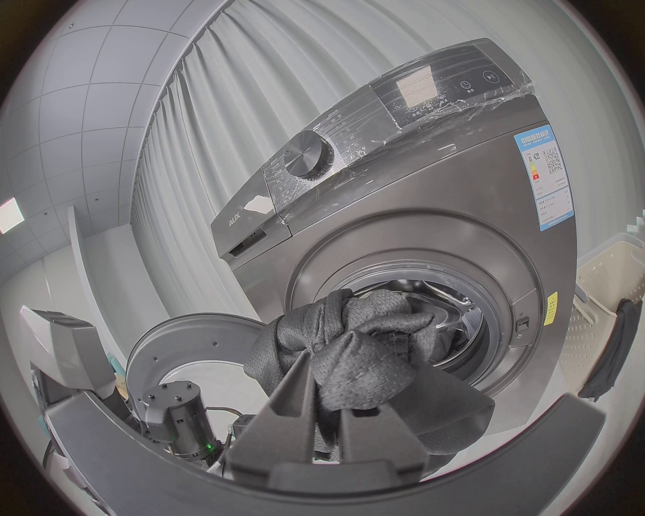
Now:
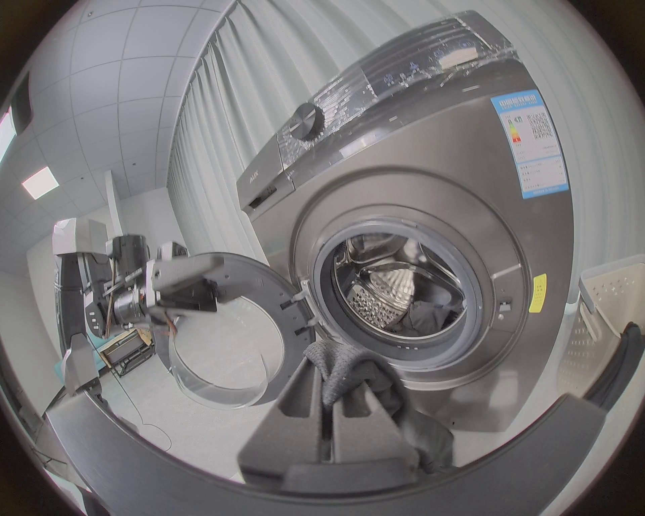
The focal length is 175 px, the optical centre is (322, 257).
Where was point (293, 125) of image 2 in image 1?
[289, 158]
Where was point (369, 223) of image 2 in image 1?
[385, 270]
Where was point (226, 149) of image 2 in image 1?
[192, 184]
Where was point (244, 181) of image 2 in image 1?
[221, 223]
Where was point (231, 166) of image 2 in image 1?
[198, 203]
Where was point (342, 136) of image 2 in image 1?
[355, 174]
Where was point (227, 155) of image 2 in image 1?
[193, 191]
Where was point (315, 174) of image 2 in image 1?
[318, 218]
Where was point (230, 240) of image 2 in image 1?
[202, 281]
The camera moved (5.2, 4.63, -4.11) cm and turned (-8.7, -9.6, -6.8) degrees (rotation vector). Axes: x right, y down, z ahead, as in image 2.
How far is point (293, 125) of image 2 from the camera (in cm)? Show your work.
Match in image 1: (289, 158)
Lens distortion: too large to triangulate
Depth by eye ≈ 23.2 cm
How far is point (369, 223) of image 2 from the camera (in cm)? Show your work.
Match in image 1: (385, 270)
Lens distortion: small
Without the rotation = (385, 270) rotated by (8.7, 9.6, 6.8) degrees = (420, 253)
Parallax in x = 420 − 369 = 51 px
Pixels from centre = 420 − 322 = 98 px
Depth = (focal length × move right − pixels from centre × move ahead) / parallax = (175 × 5.2 − 98 × (-4.11)) / 51 = (910 − (-402.78)) / 51 = 1312.78 / 51 = 25.7 cm
